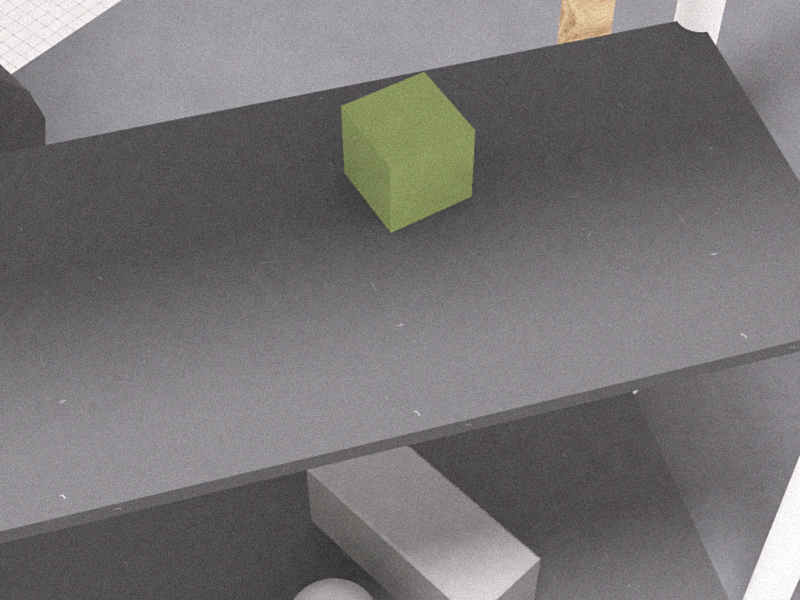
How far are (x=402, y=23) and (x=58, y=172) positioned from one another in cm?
45.1

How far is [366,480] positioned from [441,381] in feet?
0.677

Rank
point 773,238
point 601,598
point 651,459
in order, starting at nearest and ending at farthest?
point 773,238 → point 601,598 → point 651,459

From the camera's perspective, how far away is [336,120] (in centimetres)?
52.6

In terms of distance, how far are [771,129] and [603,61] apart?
35.2 centimetres

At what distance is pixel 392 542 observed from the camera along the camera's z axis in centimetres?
63.3

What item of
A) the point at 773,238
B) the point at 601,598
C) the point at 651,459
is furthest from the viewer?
the point at 651,459

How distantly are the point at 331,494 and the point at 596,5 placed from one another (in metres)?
0.251

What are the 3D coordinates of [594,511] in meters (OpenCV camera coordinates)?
(0.093, 0.101, 0.698)

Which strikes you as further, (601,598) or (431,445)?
(431,445)

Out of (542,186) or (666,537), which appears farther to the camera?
(666,537)

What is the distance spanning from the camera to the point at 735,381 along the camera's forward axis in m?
0.753

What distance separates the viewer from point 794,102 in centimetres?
88.0

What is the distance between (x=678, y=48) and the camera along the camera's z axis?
1.803 feet

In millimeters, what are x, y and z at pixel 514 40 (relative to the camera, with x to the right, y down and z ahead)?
(72, -163, 915)

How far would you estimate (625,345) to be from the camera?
46.3 centimetres

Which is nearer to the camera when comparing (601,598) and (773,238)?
(773,238)

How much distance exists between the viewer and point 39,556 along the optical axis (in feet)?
2.245

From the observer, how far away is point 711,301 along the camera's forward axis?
0.474 meters

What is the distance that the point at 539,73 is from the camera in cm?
54.1

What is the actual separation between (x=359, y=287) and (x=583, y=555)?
0.851 feet

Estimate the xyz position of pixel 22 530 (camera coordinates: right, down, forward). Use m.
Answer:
(-0.110, 0.067, 0.426)

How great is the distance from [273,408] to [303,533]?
0.254 metres
